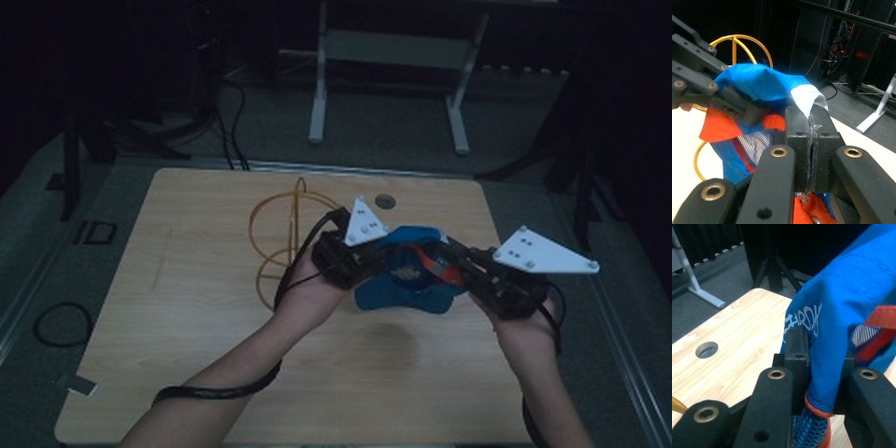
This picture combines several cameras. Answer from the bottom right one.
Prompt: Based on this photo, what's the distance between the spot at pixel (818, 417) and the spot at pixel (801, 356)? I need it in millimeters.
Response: They're about 27 millimeters apart.

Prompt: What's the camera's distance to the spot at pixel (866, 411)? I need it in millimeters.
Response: Estimated at 59 millimeters.

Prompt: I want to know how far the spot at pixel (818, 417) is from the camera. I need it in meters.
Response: It's about 0.083 meters away.

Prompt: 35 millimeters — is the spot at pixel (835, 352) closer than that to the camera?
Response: no

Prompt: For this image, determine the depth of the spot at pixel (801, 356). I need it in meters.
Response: Depth: 0.081 meters.

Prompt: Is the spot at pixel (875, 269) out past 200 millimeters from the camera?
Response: no

